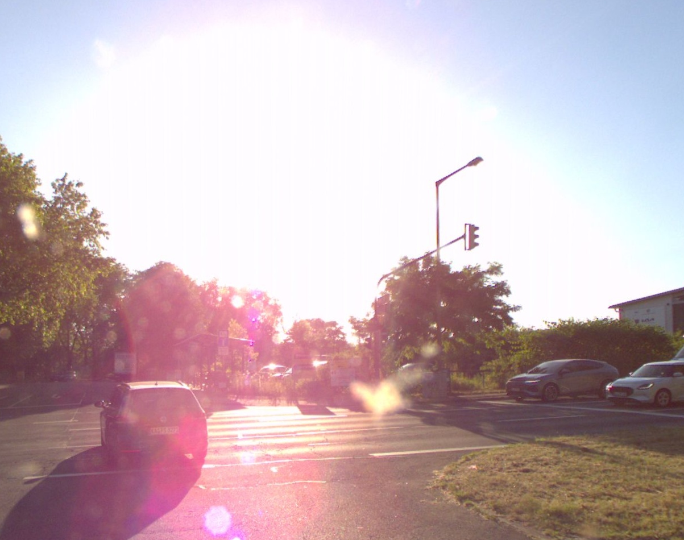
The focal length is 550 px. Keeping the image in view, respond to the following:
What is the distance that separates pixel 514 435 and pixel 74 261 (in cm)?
3016

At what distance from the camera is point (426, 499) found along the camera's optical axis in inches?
257

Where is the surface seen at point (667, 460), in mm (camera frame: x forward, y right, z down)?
(8672, 4683, 2812)

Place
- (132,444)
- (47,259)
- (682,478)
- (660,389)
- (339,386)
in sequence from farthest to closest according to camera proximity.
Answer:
(47,259) > (339,386) > (660,389) > (132,444) > (682,478)

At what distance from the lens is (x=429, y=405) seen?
76.0 feet

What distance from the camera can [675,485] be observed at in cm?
696

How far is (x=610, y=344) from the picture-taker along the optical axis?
3234 cm

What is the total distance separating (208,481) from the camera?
7702mm

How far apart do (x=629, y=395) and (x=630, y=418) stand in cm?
305

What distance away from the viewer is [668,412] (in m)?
18.1

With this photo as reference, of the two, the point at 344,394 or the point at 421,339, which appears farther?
the point at 421,339

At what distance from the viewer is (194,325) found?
6407cm

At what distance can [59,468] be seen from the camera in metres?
8.55

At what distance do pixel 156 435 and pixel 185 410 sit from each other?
61 centimetres

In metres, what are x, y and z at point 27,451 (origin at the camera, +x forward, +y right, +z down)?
(10.95, -7.05, 3.93)

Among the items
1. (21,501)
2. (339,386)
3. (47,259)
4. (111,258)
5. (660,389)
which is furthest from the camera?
(111,258)

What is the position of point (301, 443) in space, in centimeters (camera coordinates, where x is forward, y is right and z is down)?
(1186, -91, 378)

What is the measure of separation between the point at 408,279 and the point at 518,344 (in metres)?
8.30

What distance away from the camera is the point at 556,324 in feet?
112

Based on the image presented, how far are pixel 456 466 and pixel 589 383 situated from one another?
56.3 ft

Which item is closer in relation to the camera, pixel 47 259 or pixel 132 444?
pixel 132 444

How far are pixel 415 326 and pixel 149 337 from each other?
155ft
